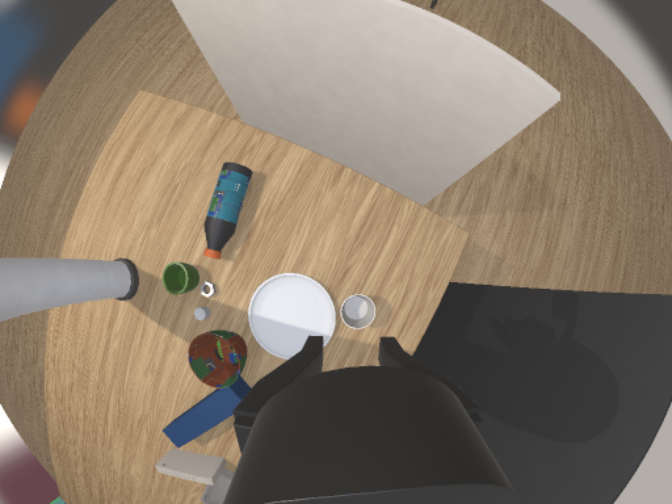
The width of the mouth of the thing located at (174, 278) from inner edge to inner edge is 4.9 centimetres.
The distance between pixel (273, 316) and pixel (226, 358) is 12.4 centimetres.
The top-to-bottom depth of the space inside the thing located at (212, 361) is 8.0 centimetres.
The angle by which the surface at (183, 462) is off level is 90°.
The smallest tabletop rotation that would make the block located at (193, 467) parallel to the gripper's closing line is 7°.
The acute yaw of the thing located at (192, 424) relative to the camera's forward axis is 47°.
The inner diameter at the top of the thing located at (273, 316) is 14.2 centimetres.
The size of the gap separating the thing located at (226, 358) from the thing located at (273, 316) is 2.0 centimetres.
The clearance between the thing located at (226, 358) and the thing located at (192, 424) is 0.8 centimetres.
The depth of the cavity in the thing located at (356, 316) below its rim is 4.3 centimetres.
